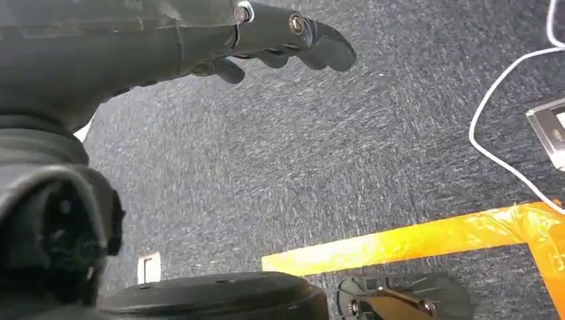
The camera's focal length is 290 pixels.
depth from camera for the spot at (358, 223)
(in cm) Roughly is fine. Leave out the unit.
57
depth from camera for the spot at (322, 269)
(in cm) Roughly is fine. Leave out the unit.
58
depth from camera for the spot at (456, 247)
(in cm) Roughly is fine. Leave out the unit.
48
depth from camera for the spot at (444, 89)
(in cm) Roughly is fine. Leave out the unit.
55
